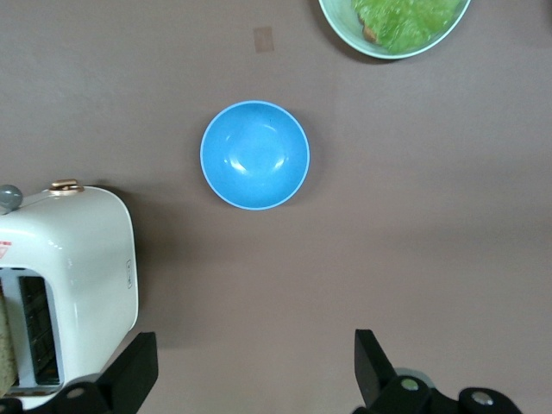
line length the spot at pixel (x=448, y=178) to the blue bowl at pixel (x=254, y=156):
282 millimeters
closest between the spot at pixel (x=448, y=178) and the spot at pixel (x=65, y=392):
The spot at pixel (x=65, y=392)
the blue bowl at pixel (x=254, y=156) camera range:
451 millimeters
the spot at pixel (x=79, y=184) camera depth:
468 millimeters
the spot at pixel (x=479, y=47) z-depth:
441 millimeters
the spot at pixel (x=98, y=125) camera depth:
449 millimeters
